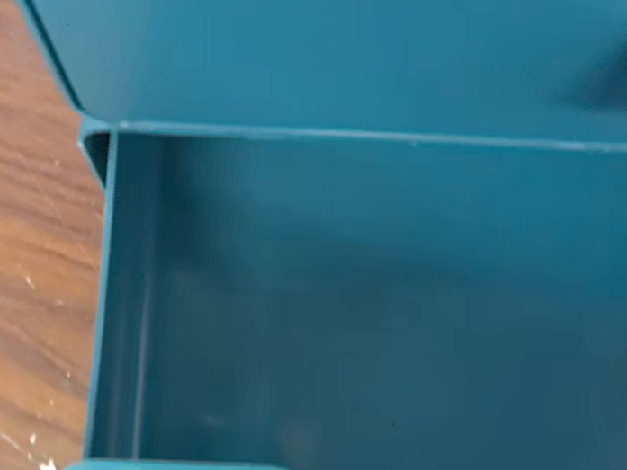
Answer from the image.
Distance, the spot at pixel 145,48 to the spot at pixel 274,8? Report lengths in cm.
2.1 centimeters.
The spot at pixel 471,34 is how far from the camera? Report lengths in cm.
9.2 centimeters.
The spot at pixel 329,329 nearer to the lens than the spot at pixel 145,48? (yes/no)
No.
Please estimate how far the spot at pixel 33,252 lies from the spot at pixel 350,310. Report lengths in cm.
10.0 centimeters.
Estimate the real-world distance between the spot at pixel 329,329 and the spot at pixel 317,447. Report lengths in cm.
3.1 centimeters.
How far back from the lens is the spot at pixel 350,310? Report lengths in cm.
19.5 centimeters.
How far is the spot at pixel 274,8 from where the picture was taken? Report lengths in cm.
8.4 centimeters.
